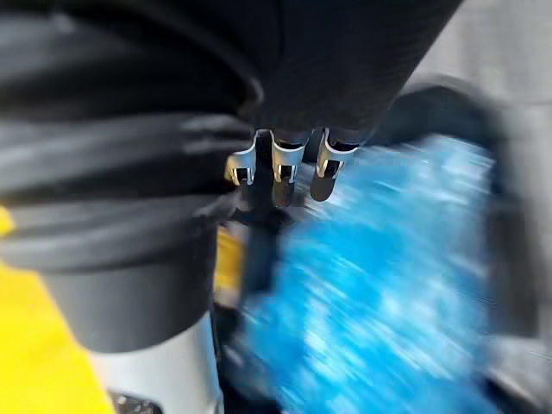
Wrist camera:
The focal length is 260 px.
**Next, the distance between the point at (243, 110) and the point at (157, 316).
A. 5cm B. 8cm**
A

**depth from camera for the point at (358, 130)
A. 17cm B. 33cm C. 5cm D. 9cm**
D

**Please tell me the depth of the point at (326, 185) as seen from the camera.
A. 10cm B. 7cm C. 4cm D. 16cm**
D

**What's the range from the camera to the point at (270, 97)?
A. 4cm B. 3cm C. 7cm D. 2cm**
C

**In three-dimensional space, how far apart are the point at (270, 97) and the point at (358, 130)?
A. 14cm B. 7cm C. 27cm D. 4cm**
D

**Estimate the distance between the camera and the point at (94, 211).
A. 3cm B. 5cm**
B

